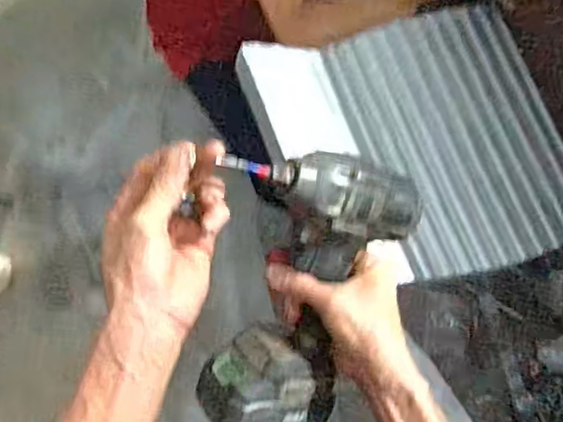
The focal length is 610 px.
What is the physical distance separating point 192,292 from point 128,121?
57.47 inches

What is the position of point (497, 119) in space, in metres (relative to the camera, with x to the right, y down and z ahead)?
(0.312, -0.128, 0.893)

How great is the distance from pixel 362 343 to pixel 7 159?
1.502 metres

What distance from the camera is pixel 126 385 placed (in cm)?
41.0

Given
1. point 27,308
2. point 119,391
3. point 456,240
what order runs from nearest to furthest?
1. point 119,391
2. point 456,240
3. point 27,308

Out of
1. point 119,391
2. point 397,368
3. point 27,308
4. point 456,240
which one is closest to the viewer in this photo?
point 119,391

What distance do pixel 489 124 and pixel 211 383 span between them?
1.940 ft

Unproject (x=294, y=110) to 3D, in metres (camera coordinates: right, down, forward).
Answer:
(0.018, -0.122, 0.793)

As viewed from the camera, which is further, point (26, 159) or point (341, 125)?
point (26, 159)

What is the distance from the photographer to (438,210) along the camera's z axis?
2.691 ft

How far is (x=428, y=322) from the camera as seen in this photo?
1.561 metres

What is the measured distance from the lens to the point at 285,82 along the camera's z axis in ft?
2.641

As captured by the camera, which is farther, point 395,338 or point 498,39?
point 498,39

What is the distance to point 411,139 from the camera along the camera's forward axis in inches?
33.68

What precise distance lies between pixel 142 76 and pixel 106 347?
1496mm

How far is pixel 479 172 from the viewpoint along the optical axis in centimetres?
85.5

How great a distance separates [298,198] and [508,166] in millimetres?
529

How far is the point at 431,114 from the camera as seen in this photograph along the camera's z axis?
2.855 ft

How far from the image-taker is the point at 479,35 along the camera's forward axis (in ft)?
3.117

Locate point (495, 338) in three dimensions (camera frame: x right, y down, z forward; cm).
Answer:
(52.4, 31.4, 144.3)

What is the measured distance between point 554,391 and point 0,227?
1.500 meters

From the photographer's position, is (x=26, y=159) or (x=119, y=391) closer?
(x=119, y=391)

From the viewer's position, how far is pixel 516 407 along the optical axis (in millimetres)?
1385
